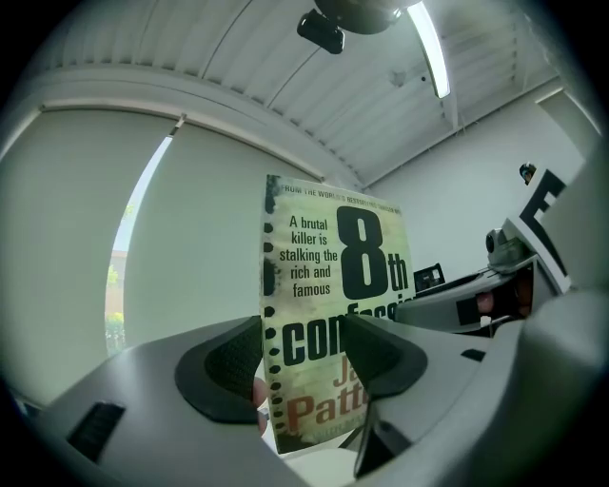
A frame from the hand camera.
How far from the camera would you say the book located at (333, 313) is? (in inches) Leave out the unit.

4.0

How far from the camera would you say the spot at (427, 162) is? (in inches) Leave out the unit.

64.6

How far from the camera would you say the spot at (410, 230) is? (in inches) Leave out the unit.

71.8

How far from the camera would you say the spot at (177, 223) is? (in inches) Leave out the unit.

22.1

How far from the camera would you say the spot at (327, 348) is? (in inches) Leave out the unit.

3.7

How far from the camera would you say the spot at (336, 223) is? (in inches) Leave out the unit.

4.6

